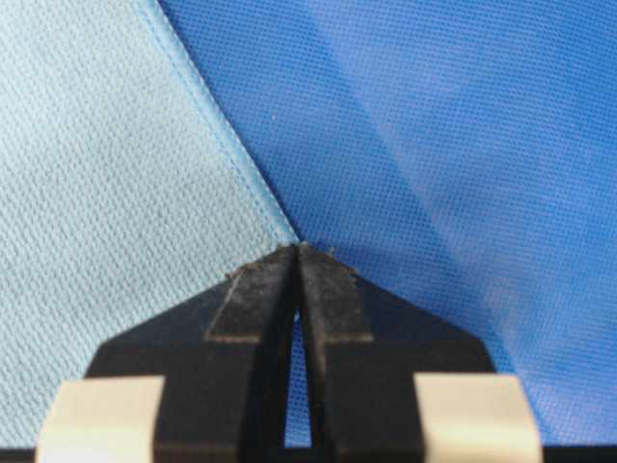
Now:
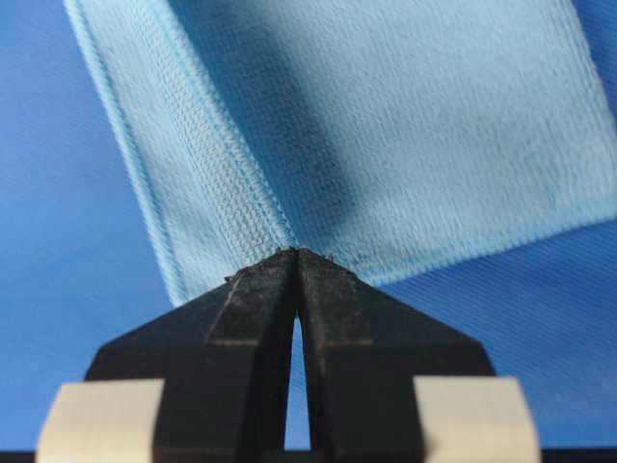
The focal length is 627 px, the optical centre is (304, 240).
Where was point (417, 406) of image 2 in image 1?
on the gripper
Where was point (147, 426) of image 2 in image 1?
on the gripper
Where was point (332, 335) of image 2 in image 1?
on the gripper
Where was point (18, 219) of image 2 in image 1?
out of view
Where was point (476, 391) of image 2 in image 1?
on the gripper
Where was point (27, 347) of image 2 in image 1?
out of view
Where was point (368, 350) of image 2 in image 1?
on the gripper
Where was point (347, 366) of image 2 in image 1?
on the gripper
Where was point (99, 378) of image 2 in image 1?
on the gripper
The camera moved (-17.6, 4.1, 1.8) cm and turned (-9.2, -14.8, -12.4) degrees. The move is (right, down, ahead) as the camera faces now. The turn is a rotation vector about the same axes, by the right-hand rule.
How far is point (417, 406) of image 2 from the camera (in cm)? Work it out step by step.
Same point in image 1: it moves with the camera, so can't triangulate
Estimated depth: about 7.7 cm
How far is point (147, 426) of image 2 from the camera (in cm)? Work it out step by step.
Same point in image 1: it moves with the camera, so can't triangulate
Estimated depth: about 7.6 cm
